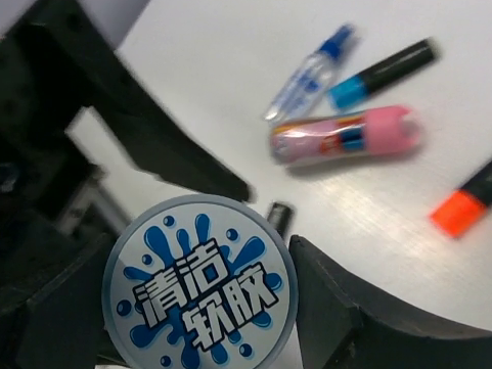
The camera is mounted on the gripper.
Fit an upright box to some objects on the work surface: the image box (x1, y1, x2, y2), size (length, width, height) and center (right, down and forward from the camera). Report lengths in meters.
pink bottle: [270, 105, 420, 166]; [0.128, 0.038, 0.045]; [0.093, -0.040, 0.391] m
black blue highlighter: [328, 39, 438, 110]; [0.103, 0.024, 0.015]; [0.134, -0.104, 0.407] m
clear bottle blue cap: [318, 25, 354, 61]; [0.038, 0.019, 0.023]; [0.099, -0.149, 0.437] m

